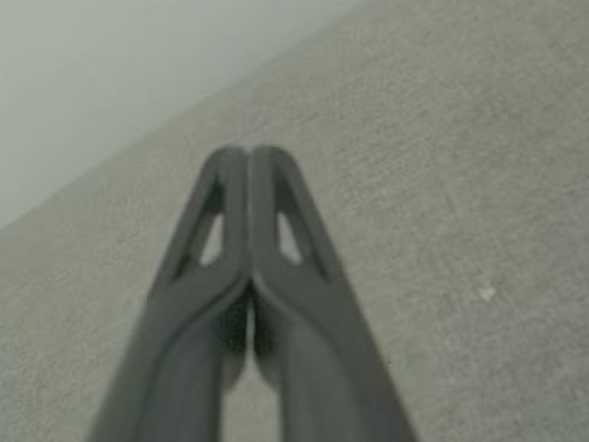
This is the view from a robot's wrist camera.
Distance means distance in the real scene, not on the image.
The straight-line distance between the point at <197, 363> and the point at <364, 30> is 376 mm.
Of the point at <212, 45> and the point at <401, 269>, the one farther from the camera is the point at <212, 45>.
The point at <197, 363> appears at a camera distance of 72 mm.
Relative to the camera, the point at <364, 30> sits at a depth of 423 mm.
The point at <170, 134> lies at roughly 482 mm from the camera.
